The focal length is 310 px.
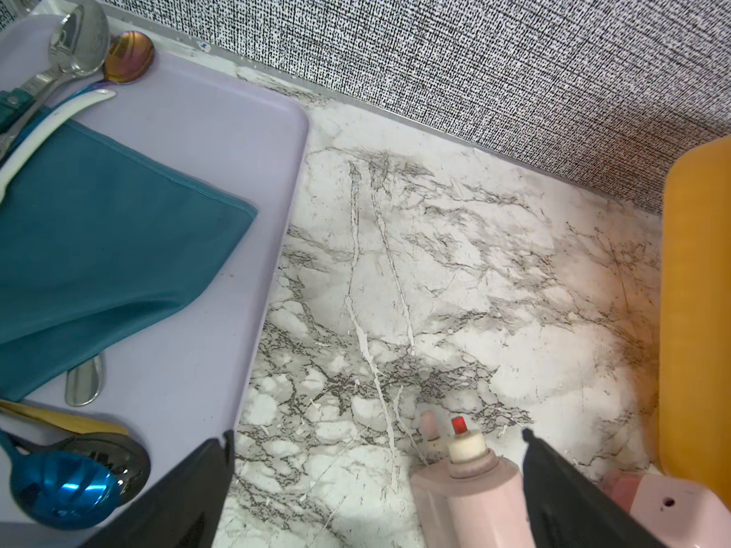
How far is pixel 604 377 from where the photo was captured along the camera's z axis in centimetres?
33.5

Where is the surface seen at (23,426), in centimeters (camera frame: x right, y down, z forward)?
(-21.4, 8.9, 19.3)

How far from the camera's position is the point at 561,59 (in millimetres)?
372

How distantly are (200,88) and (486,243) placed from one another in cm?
34.5

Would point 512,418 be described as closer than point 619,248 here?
Yes

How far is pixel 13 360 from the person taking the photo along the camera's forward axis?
7.83 inches

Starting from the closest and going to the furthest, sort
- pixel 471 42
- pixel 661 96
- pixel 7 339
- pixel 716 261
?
pixel 7 339 → pixel 716 261 → pixel 471 42 → pixel 661 96

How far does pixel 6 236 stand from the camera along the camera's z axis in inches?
8.73

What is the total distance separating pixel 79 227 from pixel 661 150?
69.3 centimetres

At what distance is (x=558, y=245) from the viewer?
38.9 cm

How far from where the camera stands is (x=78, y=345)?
0.688 feet

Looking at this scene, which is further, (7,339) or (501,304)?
(501,304)

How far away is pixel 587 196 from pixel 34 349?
614 mm

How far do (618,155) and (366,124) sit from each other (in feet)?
1.239

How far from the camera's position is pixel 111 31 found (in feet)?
0.986

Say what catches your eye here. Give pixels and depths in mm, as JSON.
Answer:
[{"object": "teal napkin", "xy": [86, 238], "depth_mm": 236}, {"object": "lavender tray", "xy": [242, 265], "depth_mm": 266}]

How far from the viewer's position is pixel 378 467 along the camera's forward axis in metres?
0.242

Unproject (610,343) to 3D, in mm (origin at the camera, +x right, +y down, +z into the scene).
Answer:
(287, 76, 355)
